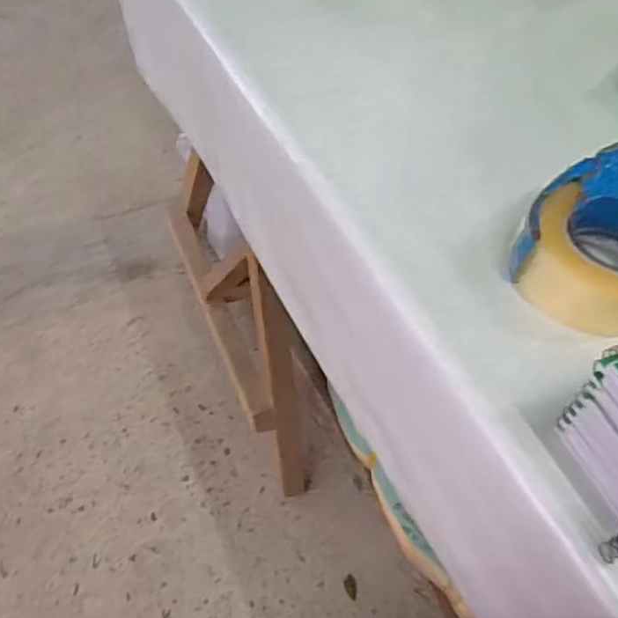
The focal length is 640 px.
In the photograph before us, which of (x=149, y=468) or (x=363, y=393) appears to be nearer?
(x=363, y=393)

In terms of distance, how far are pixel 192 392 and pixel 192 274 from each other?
259mm

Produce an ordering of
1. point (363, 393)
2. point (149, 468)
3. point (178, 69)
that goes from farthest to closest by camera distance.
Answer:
point (149, 468) > point (178, 69) > point (363, 393)

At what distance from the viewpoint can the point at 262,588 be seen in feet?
3.769

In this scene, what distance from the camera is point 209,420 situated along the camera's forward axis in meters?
1.347

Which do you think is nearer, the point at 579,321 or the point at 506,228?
the point at 579,321

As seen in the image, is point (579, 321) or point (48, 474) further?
point (48, 474)

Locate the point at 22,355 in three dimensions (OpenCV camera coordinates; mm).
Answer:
(-668, 108, 1392)

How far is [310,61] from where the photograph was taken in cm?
72.5

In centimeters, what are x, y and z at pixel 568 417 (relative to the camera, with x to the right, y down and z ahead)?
(17.9, 7.8, 48.8)

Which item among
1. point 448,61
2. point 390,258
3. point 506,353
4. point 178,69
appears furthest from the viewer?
point 178,69

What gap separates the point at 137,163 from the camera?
1.748 meters

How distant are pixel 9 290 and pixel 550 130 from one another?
1273 mm

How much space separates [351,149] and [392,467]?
32.2cm

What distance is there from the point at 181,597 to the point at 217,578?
72 millimetres

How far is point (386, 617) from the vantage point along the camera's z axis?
1.152 m

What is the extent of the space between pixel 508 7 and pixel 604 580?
683 millimetres

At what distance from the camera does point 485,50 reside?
30.90 inches

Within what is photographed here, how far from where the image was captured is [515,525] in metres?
0.498

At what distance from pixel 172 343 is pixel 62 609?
1.994 ft

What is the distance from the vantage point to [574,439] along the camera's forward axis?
48.6 centimetres

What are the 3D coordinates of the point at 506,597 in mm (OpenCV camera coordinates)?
(151, 227, 528)

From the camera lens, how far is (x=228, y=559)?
1173 millimetres
